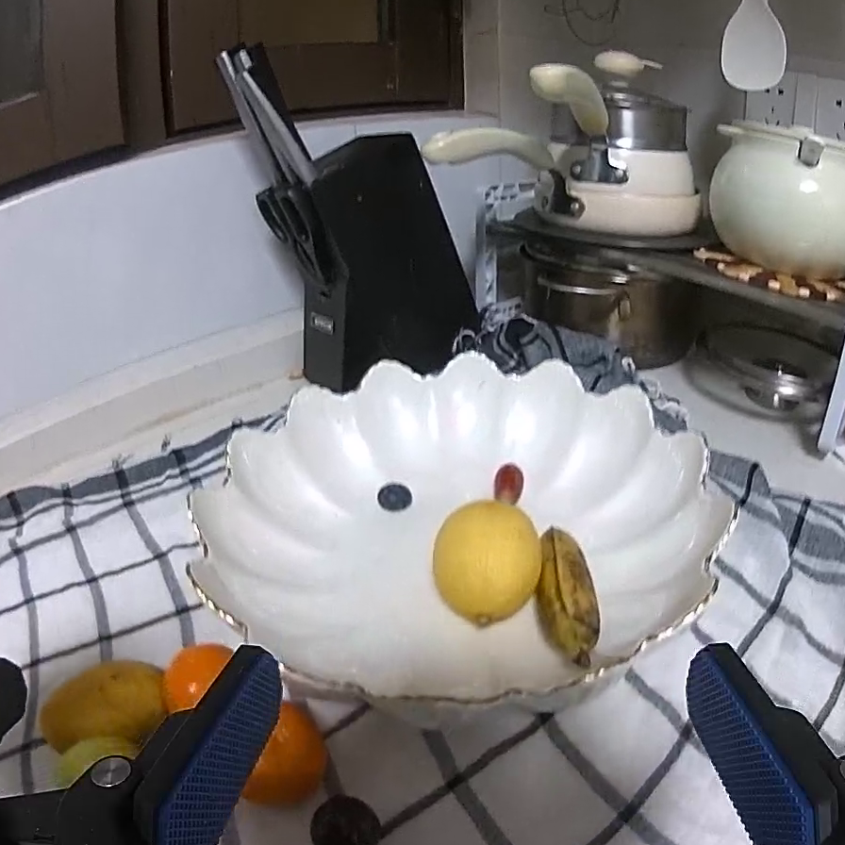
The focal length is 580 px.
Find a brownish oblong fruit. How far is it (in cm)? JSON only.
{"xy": [566, 588], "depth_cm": 27.5}
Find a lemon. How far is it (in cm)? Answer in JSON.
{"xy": [487, 549], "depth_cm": 27.4}
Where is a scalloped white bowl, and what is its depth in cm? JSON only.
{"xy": [320, 574], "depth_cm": 32.5}
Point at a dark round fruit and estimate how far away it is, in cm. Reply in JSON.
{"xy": [345, 825], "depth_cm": 19.6}
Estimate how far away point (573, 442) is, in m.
0.392
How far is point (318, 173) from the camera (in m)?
0.392
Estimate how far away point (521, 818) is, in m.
0.216
